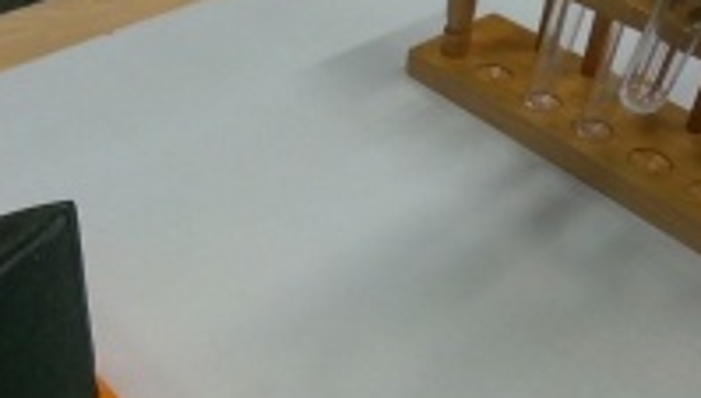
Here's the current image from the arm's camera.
How much greater is the camera distance to the surface at (470,167) than to the surface at (206,389)? Round it. roughly 4 inches
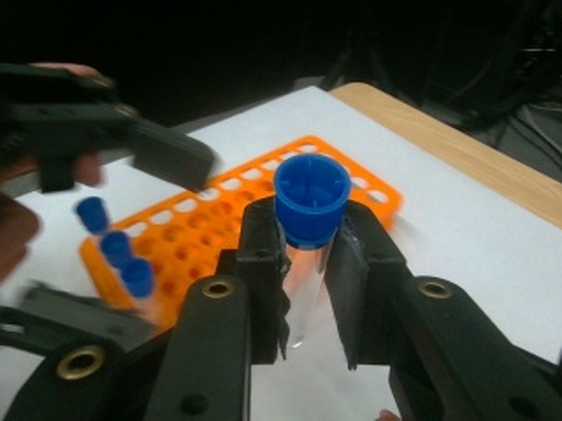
How much greater is the camera distance to the orange rack seen at (223,221) than to the surface at (371,300)? Round it. roughly 9 inches
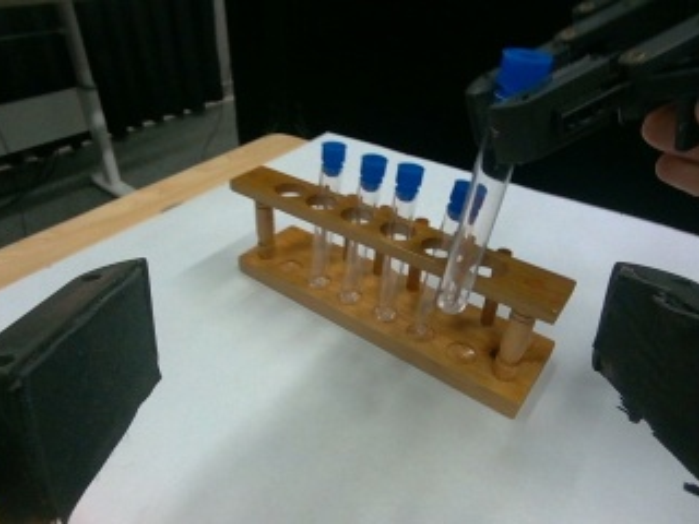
How much greater is the camera distance to the surface at (55,134) than to the wooden rack seen at (523,287)? Round it. roughly 53 inches
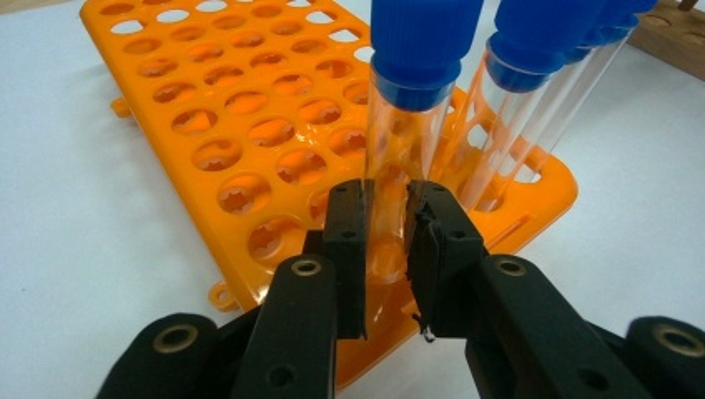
How much greater is the camera distance to the surface at (70,54) than to the upright tube seen at (399,167)? Round it. roughly 7 inches
